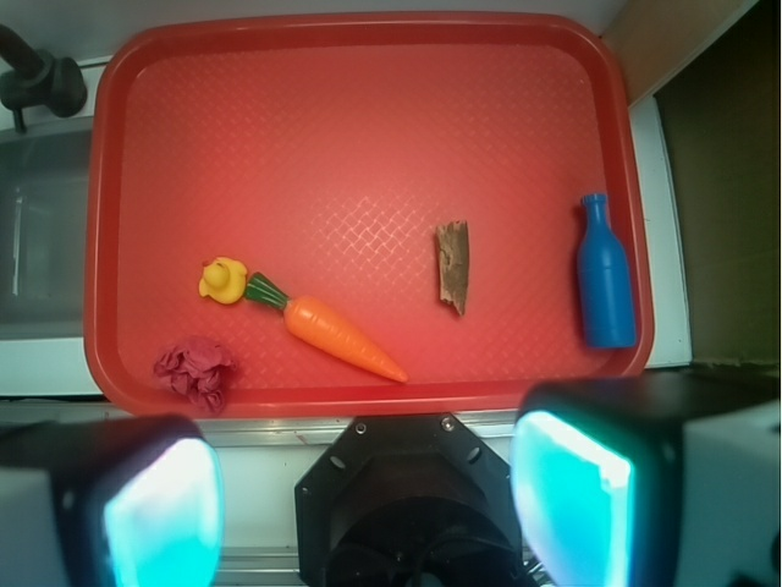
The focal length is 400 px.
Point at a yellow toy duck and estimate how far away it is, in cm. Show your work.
Position in the image: (224, 280)
Opposite edges: (203, 273), (245, 287)
Apparent span = √((245 − 203)² + (287 − 273)²) = 44 px
Real span ≈ 3.0 cm
Depth = focal length × real span ÷ apparent span = 400 × 3.0 ÷ 44 = 27.3 cm
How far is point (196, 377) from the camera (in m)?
0.262
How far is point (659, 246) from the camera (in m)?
0.313
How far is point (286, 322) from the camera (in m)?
0.277
